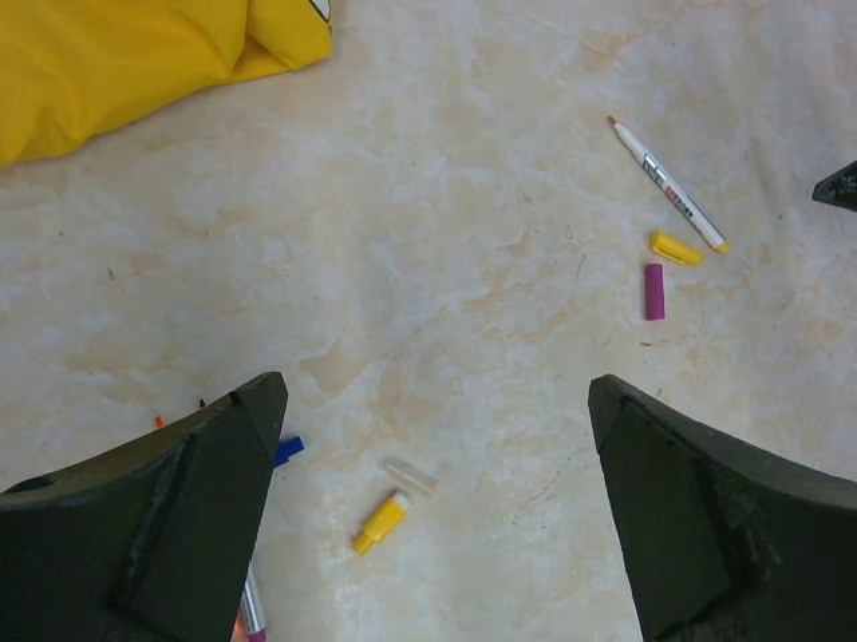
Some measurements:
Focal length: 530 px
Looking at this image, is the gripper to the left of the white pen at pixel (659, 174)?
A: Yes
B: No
A
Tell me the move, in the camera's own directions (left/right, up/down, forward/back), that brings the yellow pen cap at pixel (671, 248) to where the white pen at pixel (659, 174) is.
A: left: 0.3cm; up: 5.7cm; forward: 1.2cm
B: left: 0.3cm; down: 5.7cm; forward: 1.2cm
A
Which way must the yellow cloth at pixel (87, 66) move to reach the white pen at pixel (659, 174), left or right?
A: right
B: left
A
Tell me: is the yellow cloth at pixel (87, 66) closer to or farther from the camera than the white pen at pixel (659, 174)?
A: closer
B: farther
A
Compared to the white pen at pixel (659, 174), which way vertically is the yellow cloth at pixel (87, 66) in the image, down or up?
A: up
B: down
A
